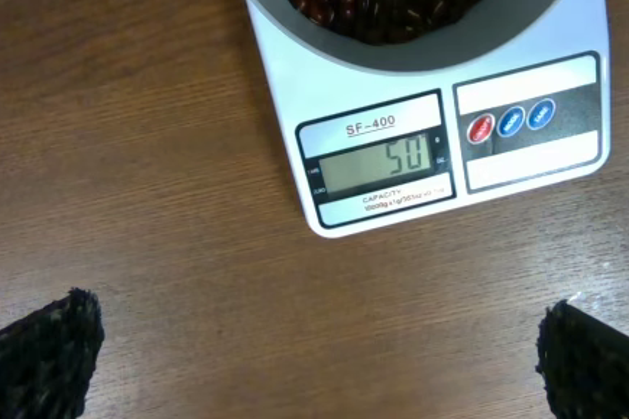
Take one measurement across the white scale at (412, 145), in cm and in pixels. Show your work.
Actual span ≈ 15.3 cm
Edge pixels: (280, 123), (609, 68)
Span in pixels = √((609 - 280)² + (123 - 68)²) = 334 px
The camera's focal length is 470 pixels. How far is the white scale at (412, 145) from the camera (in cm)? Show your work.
Distance = focal length × actual span / span in pixels = 470 × 15.3 / 334 = 21.5 cm
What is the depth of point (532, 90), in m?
0.215
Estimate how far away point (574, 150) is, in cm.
22.6
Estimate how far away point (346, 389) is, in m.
0.272
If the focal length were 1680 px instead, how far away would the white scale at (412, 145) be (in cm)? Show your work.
Distance = focal length × actual span / span in pixels = 1680 × 15.3 / 334 = 77.0 cm
